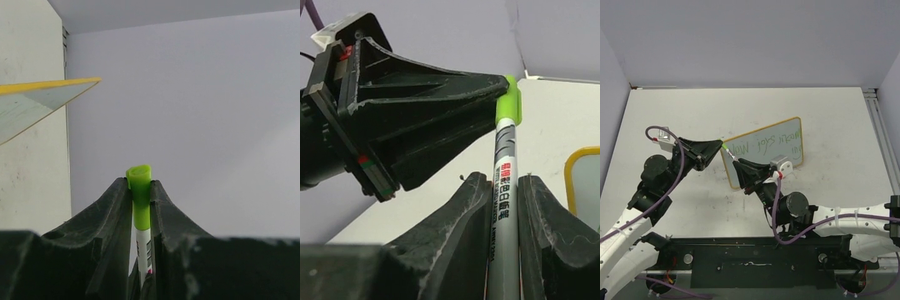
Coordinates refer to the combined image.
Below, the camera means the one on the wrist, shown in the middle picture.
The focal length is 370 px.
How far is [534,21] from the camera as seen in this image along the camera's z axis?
0.826 m

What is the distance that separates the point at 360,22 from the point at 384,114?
13.4cm

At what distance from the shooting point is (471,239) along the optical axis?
0.272 feet

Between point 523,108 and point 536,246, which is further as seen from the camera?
point 523,108

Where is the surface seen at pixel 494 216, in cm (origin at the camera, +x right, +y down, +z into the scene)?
(1.5, 2.1, 11.8)

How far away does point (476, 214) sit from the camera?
0.315 feet

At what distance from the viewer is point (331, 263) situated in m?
0.033

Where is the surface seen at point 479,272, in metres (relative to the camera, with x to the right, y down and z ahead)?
(0.007, 0.028, 0.086)

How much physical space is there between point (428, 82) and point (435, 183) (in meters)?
0.495

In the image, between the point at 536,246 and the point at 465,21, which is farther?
the point at 465,21

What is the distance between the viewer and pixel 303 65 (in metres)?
0.620

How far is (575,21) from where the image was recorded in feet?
2.432

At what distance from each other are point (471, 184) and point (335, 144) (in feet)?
0.335

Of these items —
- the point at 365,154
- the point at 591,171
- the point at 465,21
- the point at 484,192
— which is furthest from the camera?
the point at 465,21

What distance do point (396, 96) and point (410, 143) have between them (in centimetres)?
2.7

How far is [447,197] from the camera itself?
65.3cm

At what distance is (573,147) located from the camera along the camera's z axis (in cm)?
62.3
